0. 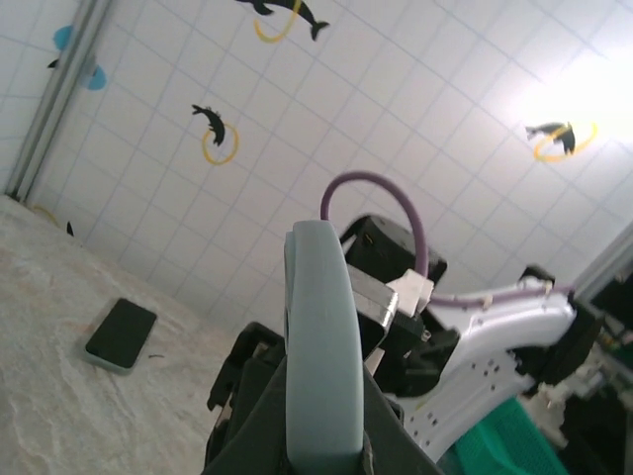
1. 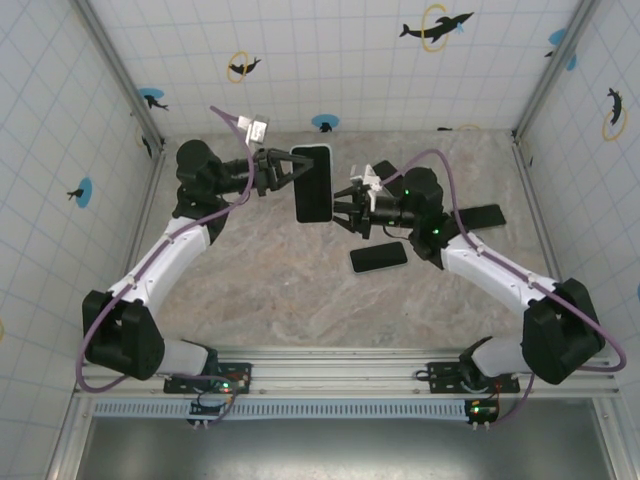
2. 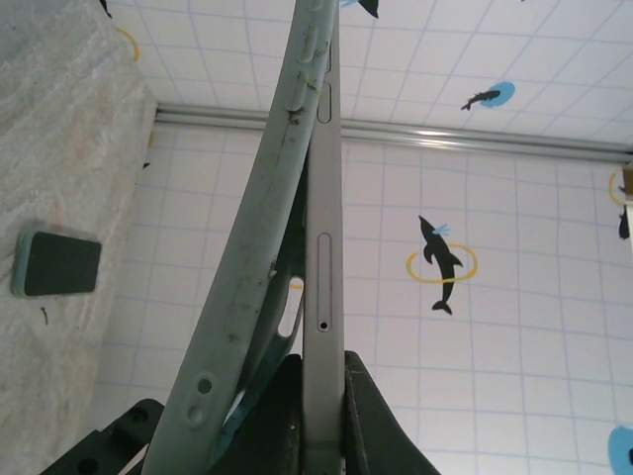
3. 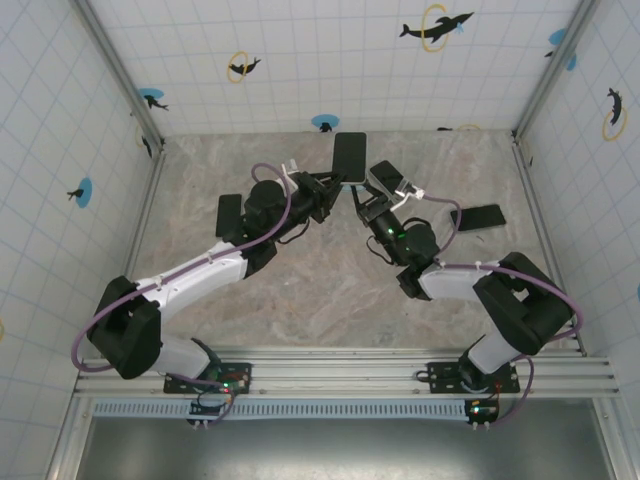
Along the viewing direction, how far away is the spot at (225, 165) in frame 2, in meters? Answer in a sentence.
I'd say 0.76 m.
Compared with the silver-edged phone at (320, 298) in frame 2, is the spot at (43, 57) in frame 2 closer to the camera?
no
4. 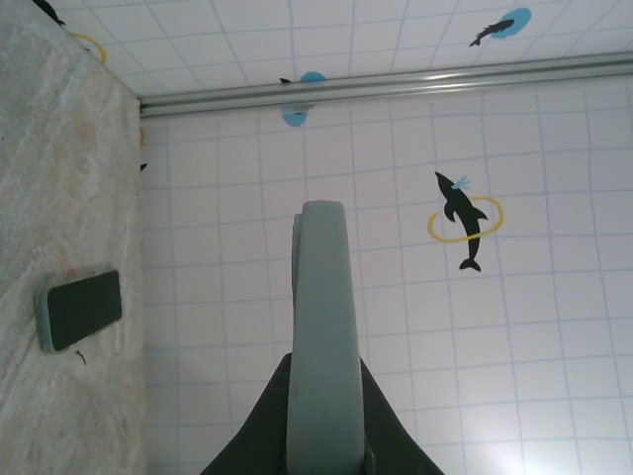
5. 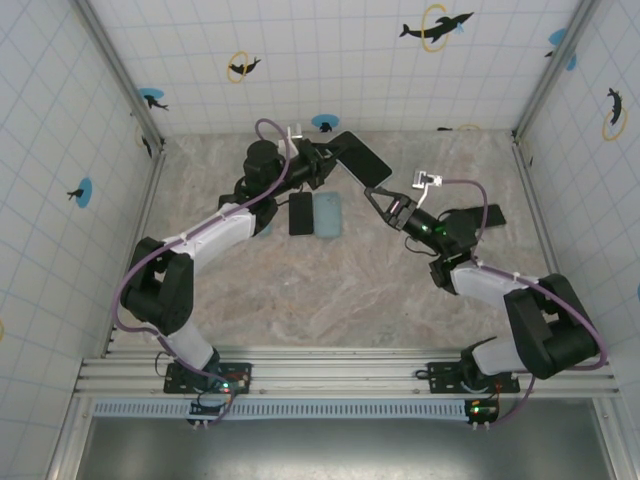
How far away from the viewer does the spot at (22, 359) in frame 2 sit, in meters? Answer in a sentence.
It's 0.42 m away.
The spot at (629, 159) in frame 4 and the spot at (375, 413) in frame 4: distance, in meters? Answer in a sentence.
I get 0.85 m.
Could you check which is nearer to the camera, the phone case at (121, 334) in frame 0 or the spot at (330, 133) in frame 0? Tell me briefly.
Should be the phone case at (121, 334) in frame 0.
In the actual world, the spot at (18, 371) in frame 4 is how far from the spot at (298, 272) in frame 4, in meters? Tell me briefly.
Straight line: 0.42 m.
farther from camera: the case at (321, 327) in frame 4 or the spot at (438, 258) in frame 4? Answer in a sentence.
The farther one is the spot at (438, 258) in frame 4.
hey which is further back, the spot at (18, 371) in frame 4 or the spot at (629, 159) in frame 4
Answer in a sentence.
I'd go with the spot at (629, 159) in frame 4.
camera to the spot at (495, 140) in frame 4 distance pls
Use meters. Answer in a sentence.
The depth is 0.70 m.
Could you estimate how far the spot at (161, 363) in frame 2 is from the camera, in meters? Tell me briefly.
Approximately 0.66 m.
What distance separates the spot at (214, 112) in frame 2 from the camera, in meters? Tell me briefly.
0.76 m.
